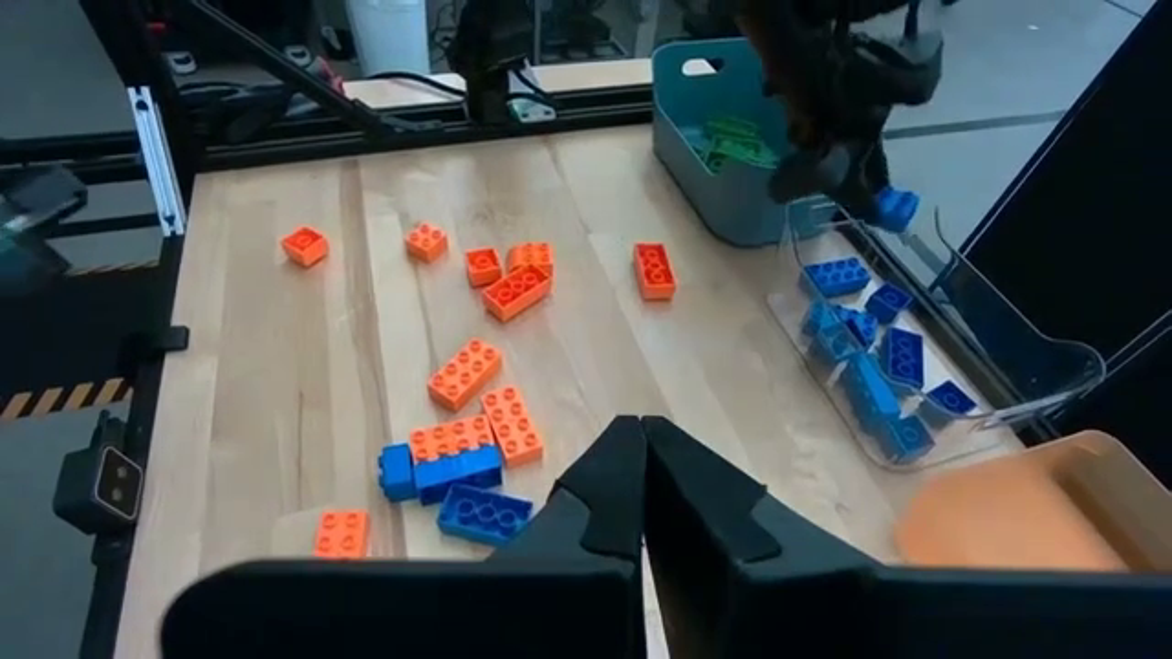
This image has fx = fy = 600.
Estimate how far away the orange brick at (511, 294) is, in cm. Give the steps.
Actual size ≈ 6.7 cm
Opposite edges: (489, 308), (545, 273)
Size in pixels = √((545 - 489)² + (308 - 273)²) = 66 px
Distance = focal length · actual size / size in pixels = 600 · 6.7 / 66 = 60.9 cm
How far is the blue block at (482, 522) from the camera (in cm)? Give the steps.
Actual size ≈ 3.5 cm
Opposite edges: (478, 540), (490, 492)
Size in pixels = √((490 - 478)² + (540 - 492)²) = 49 px
Distance = focal length · actual size / size in pixels = 600 · 3.5 / 49 = 42.9 cm
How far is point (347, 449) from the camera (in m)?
0.48
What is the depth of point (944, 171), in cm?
233.9
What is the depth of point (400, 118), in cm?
77.6
